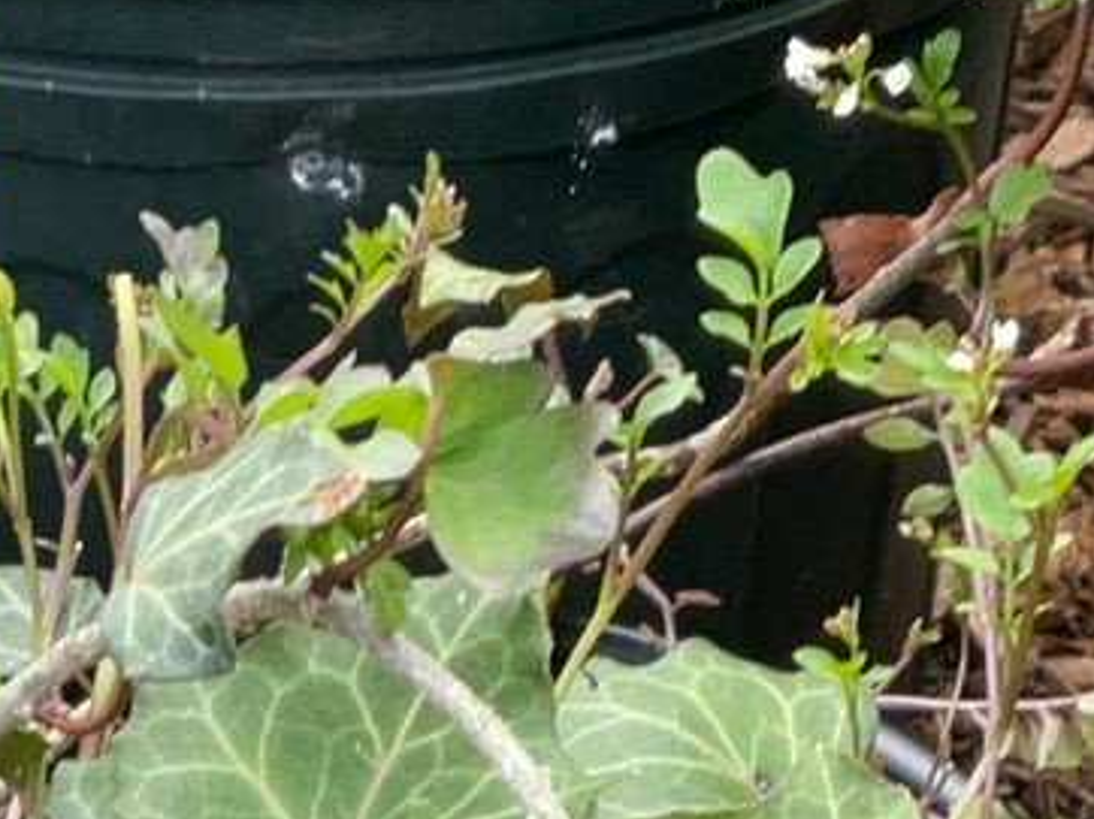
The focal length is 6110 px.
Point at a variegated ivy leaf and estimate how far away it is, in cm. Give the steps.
Pixel: (327, 784)
Edges: (77, 772), (518, 808)
Size in the image = sqrt((518 - 77)^2 + (808 - 772)^2) = 442 px
Physical size: about 6.7 cm
Depth = focal length * physical size / size in the image = 6110 * 6.7 / 442 = 92.6 cm
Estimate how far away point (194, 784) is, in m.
0.930
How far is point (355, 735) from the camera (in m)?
0.928
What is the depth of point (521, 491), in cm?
89.9
